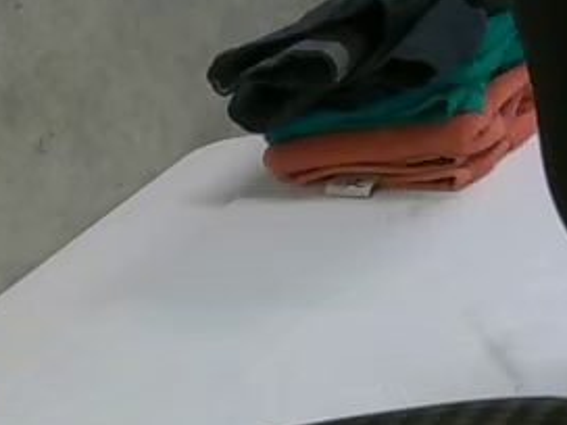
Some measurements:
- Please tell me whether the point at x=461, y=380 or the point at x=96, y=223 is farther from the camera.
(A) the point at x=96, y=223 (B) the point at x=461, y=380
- (A)
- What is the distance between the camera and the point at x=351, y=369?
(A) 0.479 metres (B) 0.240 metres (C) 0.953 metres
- (A)
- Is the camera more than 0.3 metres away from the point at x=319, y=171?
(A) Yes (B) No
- (A)
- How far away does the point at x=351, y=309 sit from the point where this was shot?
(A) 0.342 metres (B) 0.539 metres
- (B)
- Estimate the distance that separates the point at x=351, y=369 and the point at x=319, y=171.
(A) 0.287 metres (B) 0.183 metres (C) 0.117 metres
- (A)
